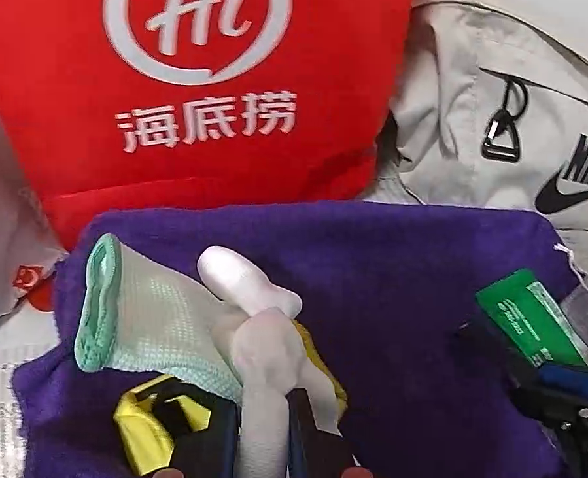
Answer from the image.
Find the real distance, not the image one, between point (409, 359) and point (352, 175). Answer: 12.7 centimeters
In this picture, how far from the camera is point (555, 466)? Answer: 17.2 centimeters
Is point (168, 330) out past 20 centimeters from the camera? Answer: no
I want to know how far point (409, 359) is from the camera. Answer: 21.9 centimeters
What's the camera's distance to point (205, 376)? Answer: 10.6 centimeters
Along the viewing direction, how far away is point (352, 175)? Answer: 27.4 centimeters
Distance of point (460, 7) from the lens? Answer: 23.0 centimeters
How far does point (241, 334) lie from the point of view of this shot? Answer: 11.7 centimeters
